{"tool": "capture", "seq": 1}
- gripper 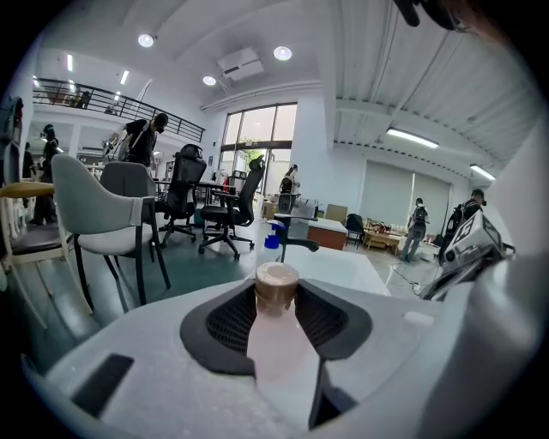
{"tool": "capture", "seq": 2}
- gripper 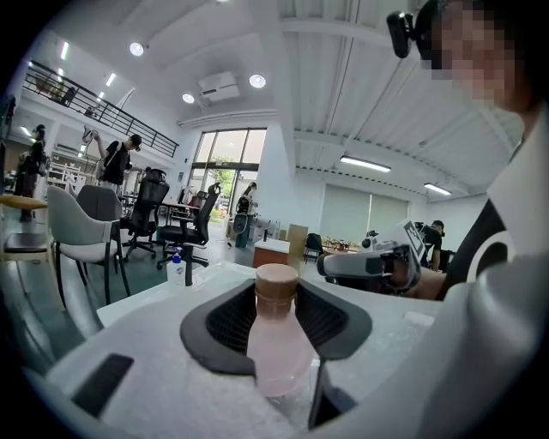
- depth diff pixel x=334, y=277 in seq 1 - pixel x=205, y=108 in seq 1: -14.0 feet
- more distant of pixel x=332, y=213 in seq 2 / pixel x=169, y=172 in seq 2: pixel x=169, y=172 in seq 2
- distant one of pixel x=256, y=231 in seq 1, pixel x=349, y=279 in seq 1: pixel x=256, y=231 in seq 1
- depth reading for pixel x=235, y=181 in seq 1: 9.0 feet
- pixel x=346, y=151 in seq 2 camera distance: 8.2 feet
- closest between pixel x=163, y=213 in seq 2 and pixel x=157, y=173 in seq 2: pixel x=157, y=173 in seq 2
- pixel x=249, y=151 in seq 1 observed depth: 16.6 feet
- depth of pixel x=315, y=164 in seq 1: 12.7 feet
